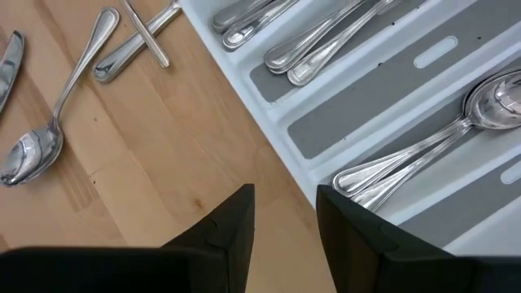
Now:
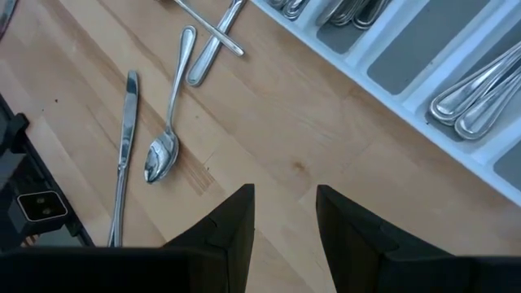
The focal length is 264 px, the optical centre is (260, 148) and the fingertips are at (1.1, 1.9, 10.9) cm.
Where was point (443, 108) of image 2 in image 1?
[343, 185]
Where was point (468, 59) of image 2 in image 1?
[373, 146]
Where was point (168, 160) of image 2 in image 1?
[41, 162]
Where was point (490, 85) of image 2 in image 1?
[383, 175]
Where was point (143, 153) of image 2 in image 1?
[7, 145]
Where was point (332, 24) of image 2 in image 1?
[268, 68]
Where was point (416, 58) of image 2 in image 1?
[335, 129]
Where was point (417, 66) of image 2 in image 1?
[334, 136]
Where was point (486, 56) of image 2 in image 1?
[387, 147]
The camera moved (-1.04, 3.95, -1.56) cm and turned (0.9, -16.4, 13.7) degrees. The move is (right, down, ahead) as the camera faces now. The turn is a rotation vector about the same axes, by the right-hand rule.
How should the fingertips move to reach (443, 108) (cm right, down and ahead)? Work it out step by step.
Match in image 1: (343, 185)
Lens distortion: small
Corrected for the turn = (343, 185) rotated by (-0.9, 16.4, -13.7) degrees = (445, 161)
Parallax in y = 161 - 108 = 53 px
Pixels from centre = 161 - 148 = 13 px
Depth = (focal length * move down - pixels from centre * move ahead) / parallax = (264 * 3.95 - 13 * (-1.56)) / 53 = (1042.8 - (-20.28)) / 53 = 1063.08 / 53 = 20.1 cm
Right of the camera: about 14.1 cm
Down from the camera: about -3.1 cm
From the fingertips = (right, down, depth) - fingertips = (14.1, -3.1, 20.1) - (1.1, 1.9, 10.9) = (13.0, -5.0, 9.2) cm
If I closed now, would that point be between the fingertips? no
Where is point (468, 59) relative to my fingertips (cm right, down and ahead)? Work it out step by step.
Match in image 1: (373, 146)
Lens distortion: small
Corrected for the turn = (373, 146) rotated by (-0.9, 16.4, -13.7) degrees = (473, 108)
Parallax in y = 108 - 59 = 49 px
Pixels from centre = 108 - 148 = -40 px
Depth = (focal length * move down - pixels from centre * move ahead) / parallax = (264 * 3.95 - (-40) * (-1.56)) / 49 = (1042.8 - 62.4) / 49 = 980.4 / 49 = 20.0 cm
Right of the camera: about 16.0 cm
Down from the camera: about -6.9 cm
From the fingertips = (right, down, depth) - fingertips = (16.0, -6.9, 20.0) - (1.1, 1.9, 10.9) = (14.9, -8.8, 9.1) cm
If I closed now, would that point be between the fingertips? no
